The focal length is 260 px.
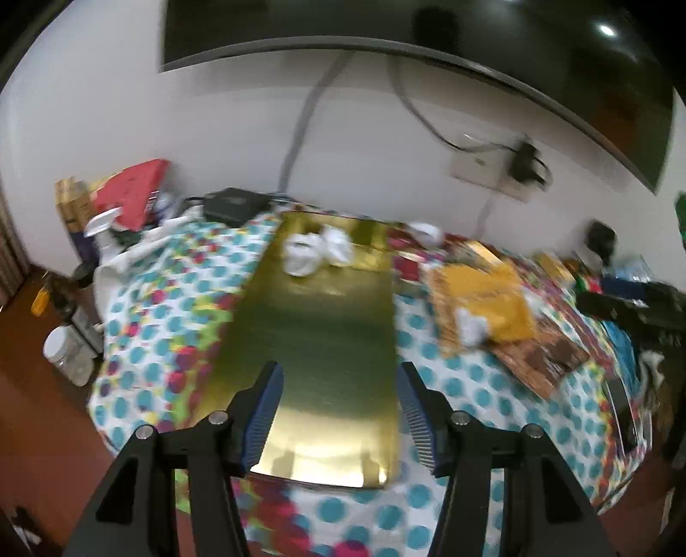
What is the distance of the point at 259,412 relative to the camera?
83mm

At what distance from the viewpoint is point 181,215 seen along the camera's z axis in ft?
1.393

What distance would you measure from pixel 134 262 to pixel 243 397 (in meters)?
0.392

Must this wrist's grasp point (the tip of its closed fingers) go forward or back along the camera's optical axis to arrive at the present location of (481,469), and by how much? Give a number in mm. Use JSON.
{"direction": "back", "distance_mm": 80}

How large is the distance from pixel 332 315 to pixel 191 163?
461mm

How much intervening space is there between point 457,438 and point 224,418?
0.243 feet

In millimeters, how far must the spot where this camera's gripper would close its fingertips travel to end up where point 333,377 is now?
124

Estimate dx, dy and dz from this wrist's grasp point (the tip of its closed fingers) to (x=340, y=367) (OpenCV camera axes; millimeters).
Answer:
(2, 37, 125)

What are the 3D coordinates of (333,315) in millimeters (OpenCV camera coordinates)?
(-5, 24, 307)

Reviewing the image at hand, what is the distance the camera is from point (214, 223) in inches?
16.47

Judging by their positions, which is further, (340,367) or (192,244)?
(192,244)

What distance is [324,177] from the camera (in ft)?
1.489

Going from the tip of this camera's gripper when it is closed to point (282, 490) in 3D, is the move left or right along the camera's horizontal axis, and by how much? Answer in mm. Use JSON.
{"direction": "left", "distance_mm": 48}

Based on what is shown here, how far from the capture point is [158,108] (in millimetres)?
352

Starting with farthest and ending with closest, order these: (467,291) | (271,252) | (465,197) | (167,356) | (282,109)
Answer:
(465,197) → (282,109) → (271,252) → (467,291) → (167,356)

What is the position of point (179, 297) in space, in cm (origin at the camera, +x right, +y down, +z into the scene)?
(-21.3, 0.3, 30.8)

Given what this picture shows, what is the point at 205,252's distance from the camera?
14.47 inches

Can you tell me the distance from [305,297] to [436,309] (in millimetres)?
162

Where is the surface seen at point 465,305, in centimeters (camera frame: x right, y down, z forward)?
(15.1, 1.3, 28.7)

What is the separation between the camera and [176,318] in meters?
0.284

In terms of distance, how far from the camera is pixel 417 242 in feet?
1.420

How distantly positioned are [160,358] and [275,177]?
38.2 centimetres

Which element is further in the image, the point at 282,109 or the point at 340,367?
the point at 282,109

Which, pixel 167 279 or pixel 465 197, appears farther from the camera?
pixel 465 197

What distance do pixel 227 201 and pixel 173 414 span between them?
14.89 inches

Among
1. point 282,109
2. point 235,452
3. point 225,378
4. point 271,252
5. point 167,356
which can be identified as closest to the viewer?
point 235,452

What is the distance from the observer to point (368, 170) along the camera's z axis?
0.431 metres
